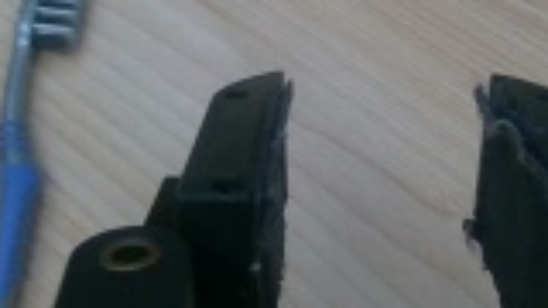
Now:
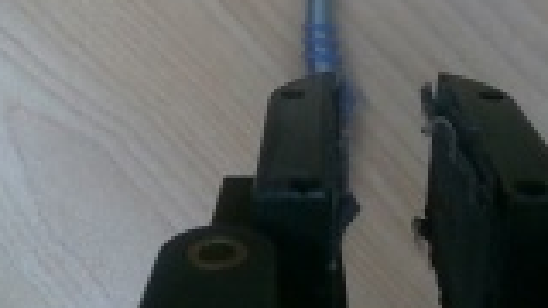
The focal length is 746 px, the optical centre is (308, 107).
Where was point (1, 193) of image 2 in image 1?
out of view
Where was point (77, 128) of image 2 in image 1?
out of view
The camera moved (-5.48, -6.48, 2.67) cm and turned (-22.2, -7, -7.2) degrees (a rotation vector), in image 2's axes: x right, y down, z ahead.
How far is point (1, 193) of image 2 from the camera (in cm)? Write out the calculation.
Same point in image 1: out of view, so can't triangulate
Depth by eye ≈ 17.5 cm
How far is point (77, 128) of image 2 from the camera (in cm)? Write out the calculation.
Same point in image 1: out of view, so can't triangulate
Depth by eye ≈ 17.7 cm
